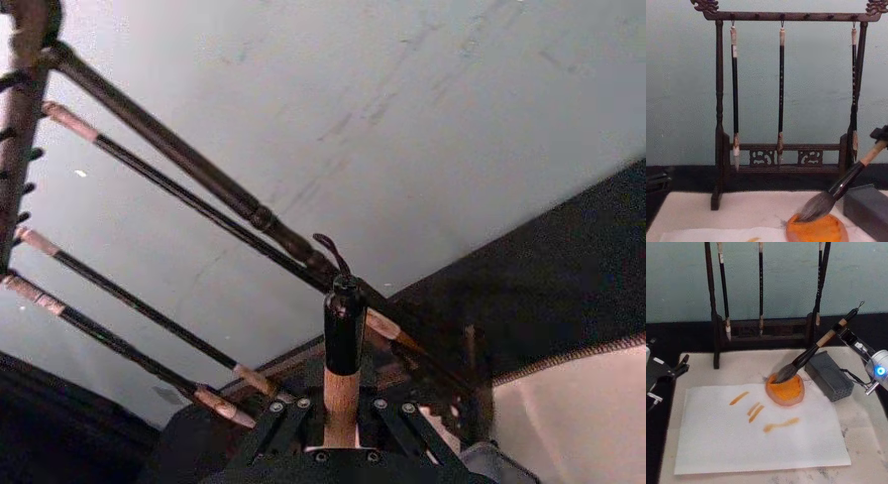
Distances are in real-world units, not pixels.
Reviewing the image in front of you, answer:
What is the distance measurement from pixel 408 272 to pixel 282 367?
0.188m

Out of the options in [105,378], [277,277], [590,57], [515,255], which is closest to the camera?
[590,57]

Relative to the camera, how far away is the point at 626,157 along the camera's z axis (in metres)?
0.301

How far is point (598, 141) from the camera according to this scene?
30.0 centimetres

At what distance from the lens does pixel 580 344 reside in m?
0.245

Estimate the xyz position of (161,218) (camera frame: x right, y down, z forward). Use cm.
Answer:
(-18.9, -2.9, 47.3)

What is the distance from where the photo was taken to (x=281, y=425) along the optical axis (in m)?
0.132

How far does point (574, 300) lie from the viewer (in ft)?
0.873

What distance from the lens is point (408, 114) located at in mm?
322

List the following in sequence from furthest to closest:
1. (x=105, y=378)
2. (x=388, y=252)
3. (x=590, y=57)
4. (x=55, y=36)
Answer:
(x=105, y=378)
(x=388, y=252)
(x=590, y=57)
(x=55, y=36)

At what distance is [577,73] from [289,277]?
34.9 centimetres

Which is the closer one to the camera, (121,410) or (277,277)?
(277,277)

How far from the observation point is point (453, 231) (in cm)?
38.7

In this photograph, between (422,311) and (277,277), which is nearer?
(422,311)

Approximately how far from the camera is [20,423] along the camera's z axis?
32.96 inches

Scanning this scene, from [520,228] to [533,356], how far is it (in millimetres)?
130

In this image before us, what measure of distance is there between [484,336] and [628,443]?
114 mm

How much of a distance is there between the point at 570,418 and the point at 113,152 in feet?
0.938

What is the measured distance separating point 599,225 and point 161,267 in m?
0.490

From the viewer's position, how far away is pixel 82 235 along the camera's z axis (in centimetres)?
53.0

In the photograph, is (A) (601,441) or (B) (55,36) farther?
(A) (601,441)

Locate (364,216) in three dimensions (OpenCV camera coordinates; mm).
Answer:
(44, -26, 402)

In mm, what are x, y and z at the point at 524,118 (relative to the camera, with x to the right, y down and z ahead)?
(156, -95, 303)
